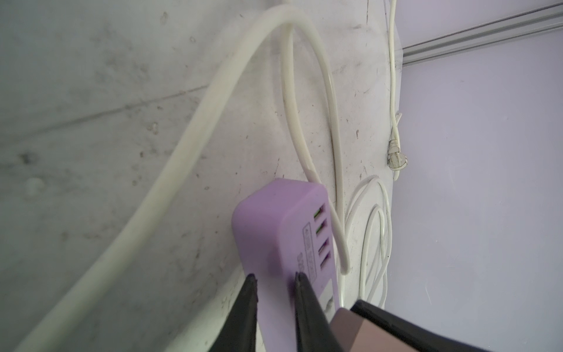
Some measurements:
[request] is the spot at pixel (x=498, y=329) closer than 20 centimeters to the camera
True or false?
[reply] false
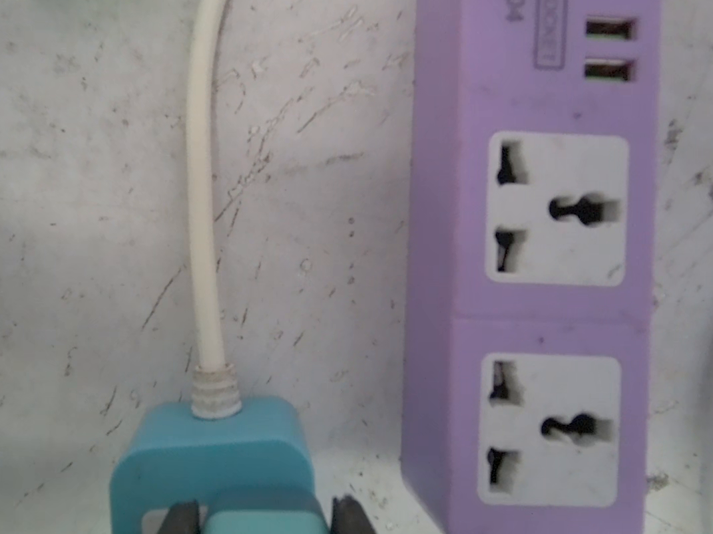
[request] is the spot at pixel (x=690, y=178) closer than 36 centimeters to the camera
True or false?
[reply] true
